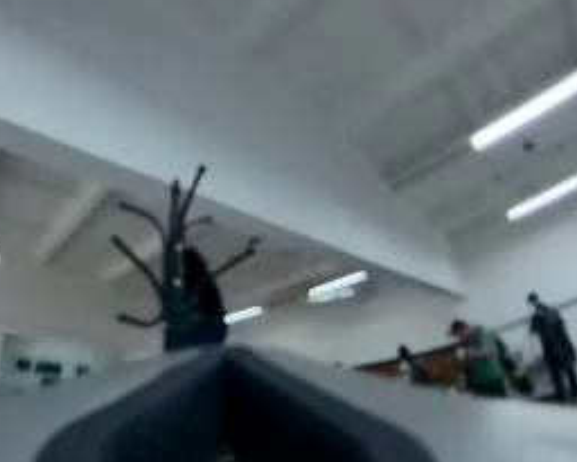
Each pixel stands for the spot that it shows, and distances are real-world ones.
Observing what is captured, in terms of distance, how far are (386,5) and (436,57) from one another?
0.770m

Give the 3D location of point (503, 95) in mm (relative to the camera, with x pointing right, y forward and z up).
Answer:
(2560, 3558, 1471)

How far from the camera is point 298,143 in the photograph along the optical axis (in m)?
2.922

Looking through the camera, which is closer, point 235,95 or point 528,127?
point 235,95

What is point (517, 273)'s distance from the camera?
17.443 feet

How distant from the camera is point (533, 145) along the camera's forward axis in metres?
3.223

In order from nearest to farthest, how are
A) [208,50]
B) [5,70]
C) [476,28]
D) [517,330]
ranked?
[5,70] → [208,50] → [476,28] → [517,330]

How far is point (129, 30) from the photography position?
69.80 inches

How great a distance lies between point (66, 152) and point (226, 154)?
3.360 feet

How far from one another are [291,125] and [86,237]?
3926mm

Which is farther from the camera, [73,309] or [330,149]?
[73,309]

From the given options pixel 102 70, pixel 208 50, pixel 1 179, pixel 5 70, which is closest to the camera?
pixel 5 70

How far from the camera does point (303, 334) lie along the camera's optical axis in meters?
7.210

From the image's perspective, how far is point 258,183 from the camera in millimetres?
2206

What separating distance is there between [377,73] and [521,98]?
6.732 feet

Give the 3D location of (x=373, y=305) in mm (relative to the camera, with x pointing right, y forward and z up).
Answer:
(1626, 6611, -1430)

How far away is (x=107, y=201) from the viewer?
409.3cm

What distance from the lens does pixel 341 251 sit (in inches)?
109.71

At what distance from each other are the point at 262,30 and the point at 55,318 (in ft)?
19.309

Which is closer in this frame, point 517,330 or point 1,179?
point 1,179

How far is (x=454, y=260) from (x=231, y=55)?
16.996ft

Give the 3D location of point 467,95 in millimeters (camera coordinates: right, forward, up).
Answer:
(2038, 3485, 1427)

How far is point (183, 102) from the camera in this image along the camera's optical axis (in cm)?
193.6
